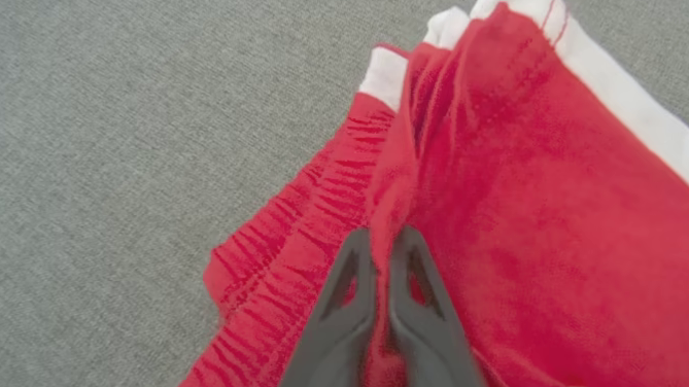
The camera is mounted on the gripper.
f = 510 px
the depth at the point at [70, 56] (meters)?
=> Depth: 0.213 m.
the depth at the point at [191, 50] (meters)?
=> Depth: 0.207 m.
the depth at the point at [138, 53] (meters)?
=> Depth: 0.209 m.
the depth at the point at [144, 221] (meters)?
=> Depth: 0.177 m.
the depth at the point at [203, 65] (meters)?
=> Depth: 0.203 m.
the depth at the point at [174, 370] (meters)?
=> Depth: 0.155 m.
